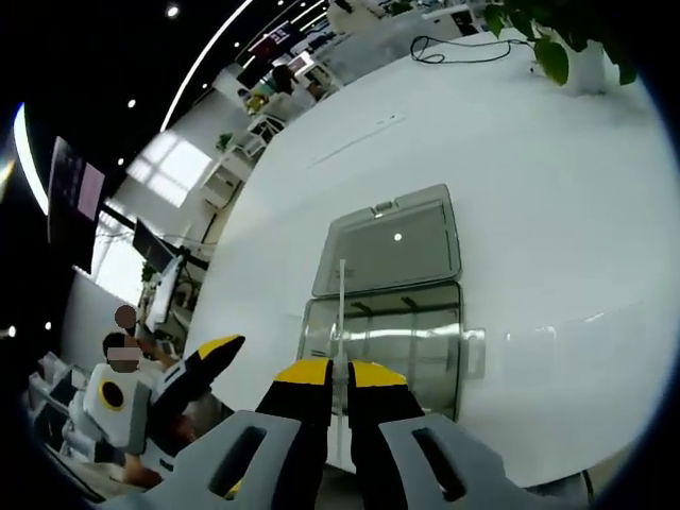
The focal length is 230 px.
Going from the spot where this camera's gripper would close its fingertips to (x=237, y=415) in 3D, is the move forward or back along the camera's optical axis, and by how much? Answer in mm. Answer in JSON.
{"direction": "back", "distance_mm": 71}

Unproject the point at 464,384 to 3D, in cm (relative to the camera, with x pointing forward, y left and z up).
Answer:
(15.1, -10.7, -10.7)

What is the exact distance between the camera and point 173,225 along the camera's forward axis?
366.6cm

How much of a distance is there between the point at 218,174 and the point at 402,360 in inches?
197.74

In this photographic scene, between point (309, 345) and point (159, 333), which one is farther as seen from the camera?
point (159, 333)

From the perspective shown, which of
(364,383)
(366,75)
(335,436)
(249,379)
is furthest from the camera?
(366,75)

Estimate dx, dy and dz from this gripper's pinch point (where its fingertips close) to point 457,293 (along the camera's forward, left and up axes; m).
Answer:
(0.028, -0.084, 0.036)

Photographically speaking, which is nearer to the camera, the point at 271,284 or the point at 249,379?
the point at 249,379

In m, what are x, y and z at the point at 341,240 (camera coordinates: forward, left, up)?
(0.292, -0.001, 0.025)

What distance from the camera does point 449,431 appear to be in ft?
0.16

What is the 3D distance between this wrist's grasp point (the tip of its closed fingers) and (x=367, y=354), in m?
0.11

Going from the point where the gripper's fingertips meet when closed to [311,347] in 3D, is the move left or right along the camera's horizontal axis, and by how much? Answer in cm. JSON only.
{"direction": "left", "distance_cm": 3.6}

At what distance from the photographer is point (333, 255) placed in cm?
28.6

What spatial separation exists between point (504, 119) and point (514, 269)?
9.98 inches

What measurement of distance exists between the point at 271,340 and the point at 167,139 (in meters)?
5.82

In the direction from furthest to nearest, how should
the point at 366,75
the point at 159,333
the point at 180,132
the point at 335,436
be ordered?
the point at 180,132 → the point at 159,333 → the point at 366,75 → the point at 335,436

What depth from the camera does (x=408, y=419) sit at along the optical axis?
0.06 m

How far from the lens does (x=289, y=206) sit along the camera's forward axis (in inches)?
19.56

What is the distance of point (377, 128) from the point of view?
0.43 m

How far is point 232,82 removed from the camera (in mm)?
3563

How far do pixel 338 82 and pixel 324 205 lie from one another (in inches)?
64.17

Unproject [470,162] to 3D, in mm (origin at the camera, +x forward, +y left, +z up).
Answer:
(244, -172, 131)

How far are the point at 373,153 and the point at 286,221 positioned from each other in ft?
0.76

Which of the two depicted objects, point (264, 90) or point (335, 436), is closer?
point (335, 436)

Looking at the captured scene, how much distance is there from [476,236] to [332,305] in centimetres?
17.6

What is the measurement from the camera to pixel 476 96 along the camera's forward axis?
0.932 feet

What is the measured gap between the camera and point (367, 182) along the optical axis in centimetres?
35.9
